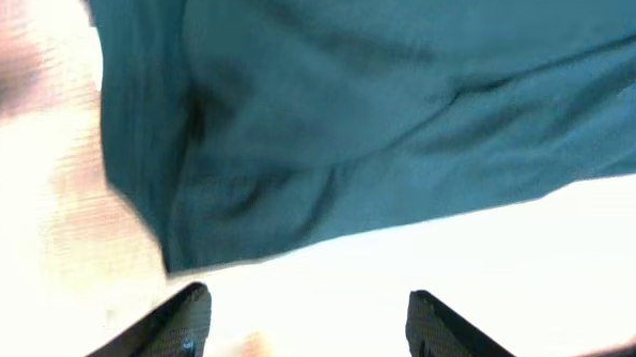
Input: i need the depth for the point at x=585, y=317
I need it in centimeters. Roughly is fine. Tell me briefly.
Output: Measured from the camera, the point at x=585, y=317 is 36 cm away.
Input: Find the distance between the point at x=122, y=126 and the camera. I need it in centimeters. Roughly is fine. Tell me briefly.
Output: The distance from the camera to the point at x=122, y=126 is 22 cm.
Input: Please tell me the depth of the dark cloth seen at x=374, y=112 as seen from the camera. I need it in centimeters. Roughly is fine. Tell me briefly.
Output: The distance between the lens and the dark cloth seen at x=374, y=112 is 24 cm.
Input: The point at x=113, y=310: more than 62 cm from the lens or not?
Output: no
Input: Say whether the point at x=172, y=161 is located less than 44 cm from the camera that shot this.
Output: yes
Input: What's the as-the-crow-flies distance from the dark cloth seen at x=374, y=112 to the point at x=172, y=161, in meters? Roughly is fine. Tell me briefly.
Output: Straight-line distance, the dark cloth seen at x=374, y=112 to the point at x=172, y=161: 0.14 m.
